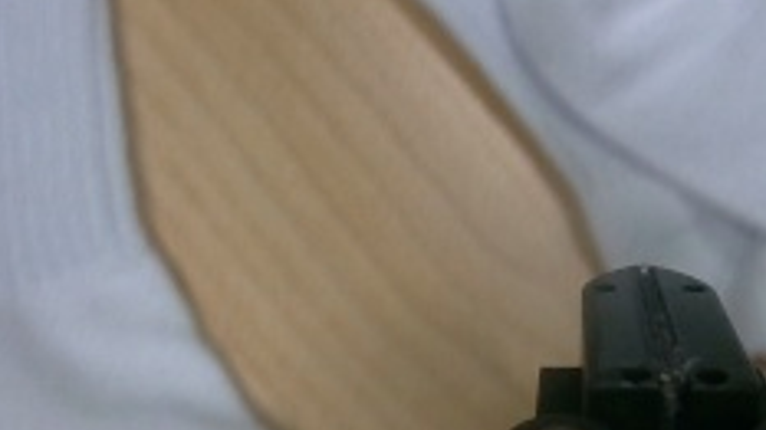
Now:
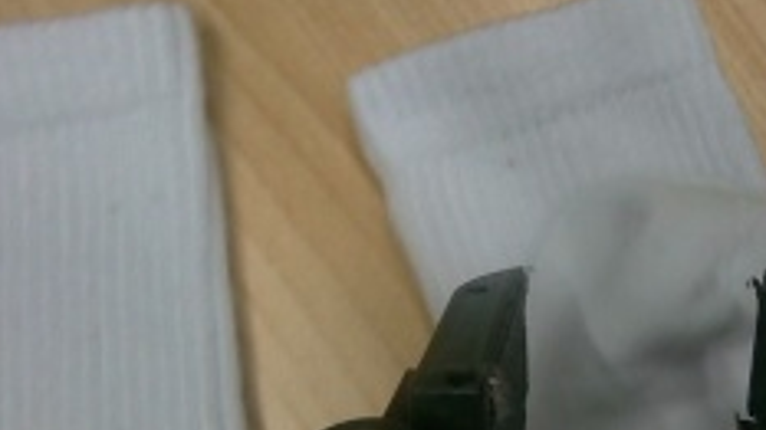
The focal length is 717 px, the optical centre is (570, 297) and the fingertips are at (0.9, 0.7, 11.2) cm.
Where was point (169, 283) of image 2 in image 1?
[52, 55]
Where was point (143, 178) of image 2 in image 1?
out of view
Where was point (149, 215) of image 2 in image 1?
out of view
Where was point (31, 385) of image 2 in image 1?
out of view
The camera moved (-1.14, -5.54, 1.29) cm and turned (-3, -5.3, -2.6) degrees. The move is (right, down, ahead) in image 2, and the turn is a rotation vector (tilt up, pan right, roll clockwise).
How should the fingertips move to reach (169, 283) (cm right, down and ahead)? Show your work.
In image 1: (52, 55)
Lens distortion: small
Without the rotation = (52, 55) rotated by (3, 5.3, 2.6) degrees = (150, 7)
Disparity in y = 7 - 283 = -276 px
Pixels from centre = 7 - 297 = -290 px
Depth = (focal length * move down - pixels from centre * move ahead) / disparity = (717 * (-5.54) - (-290) * 1.29) / (-276) = (-3972.18 - (-374.1)) / (-276) = -3598.08 / (-276) = 13.0 cm
Right of the camera = (x - centre x) * depth / focal length = (169 - 570) * 13.0 / 717 = -7.3 cm
Down from the camera = (y - centre y) * depth / focal length = (283 - 297) * 13.0 / 717 = -0.3 cm
From the fingertips = (right, down, depth) - fingertips = (-7.3, -0.3, 13.0) - (0.9, 0.7, 11.2) = (-8.2, -1.0, 1.8) cm
Would closing now pinch that exact spot? no
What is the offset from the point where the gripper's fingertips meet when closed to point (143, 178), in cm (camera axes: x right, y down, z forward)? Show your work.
In image 1: out of view, so can't triangulate
Depth by eye ~ 13.2 cm
Right of the camera = (x - centre x) * depth / focal length = (143 - 570) * 13.2 / 717 = -7.9 cm
Down from the camera = (y - centre y) * depth / focal length = (178 - 297) * 13.2 / 717 = -2.2 cm
From the fingertips = (right, down, depth) - fingertips = (-7.9, -2.2, 13.2) - (0.9, 0.7, 11.2) = (-8.8, -2.9, 2.0) cm
Would closing now pinch that exact spot? no
